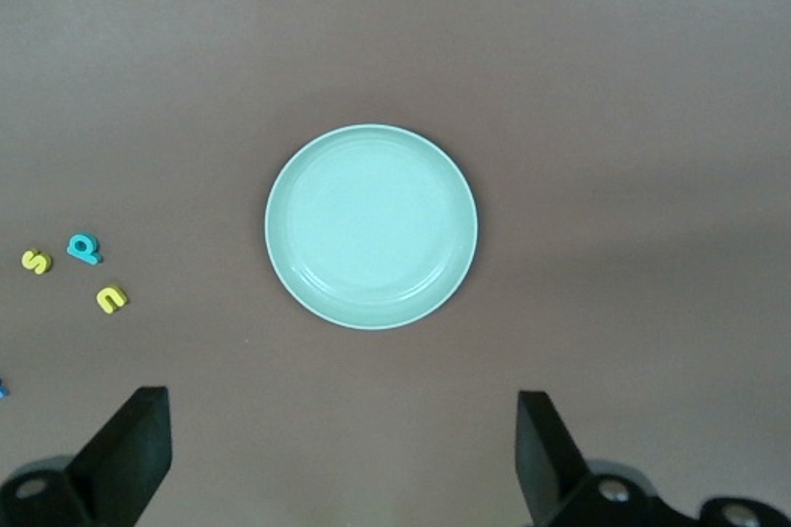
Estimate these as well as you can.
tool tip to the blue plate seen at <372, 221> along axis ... 406 millimeters
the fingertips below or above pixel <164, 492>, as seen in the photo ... above
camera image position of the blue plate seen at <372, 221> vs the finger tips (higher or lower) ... higher
